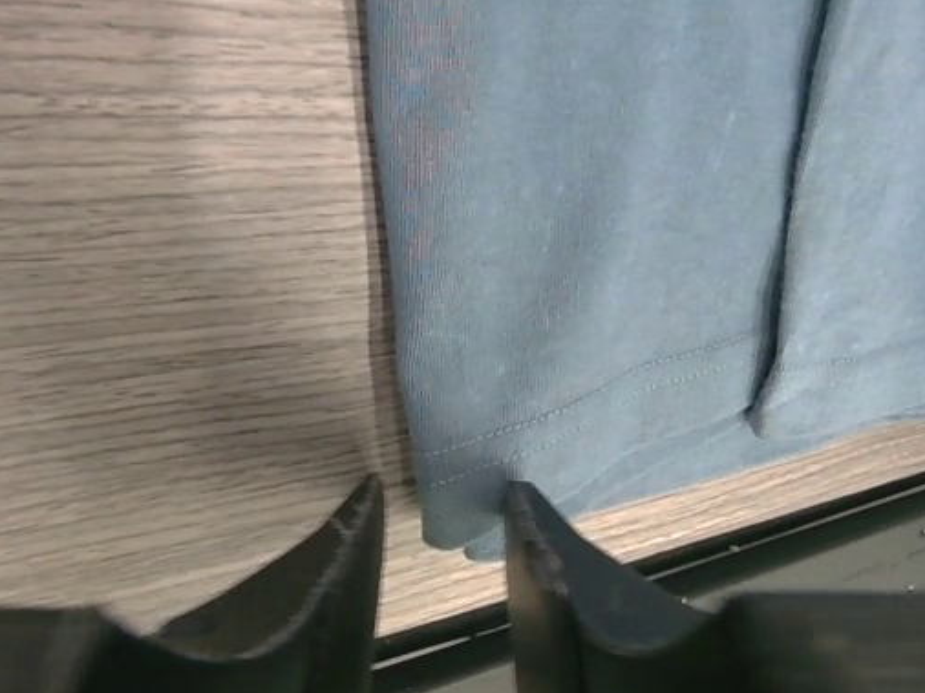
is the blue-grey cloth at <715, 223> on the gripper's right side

yes

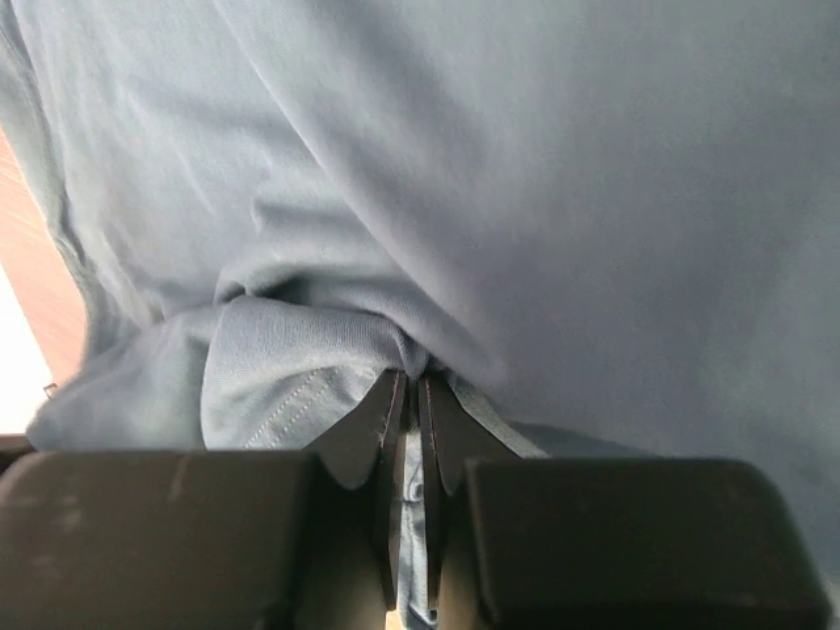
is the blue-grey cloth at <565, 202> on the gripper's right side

yes

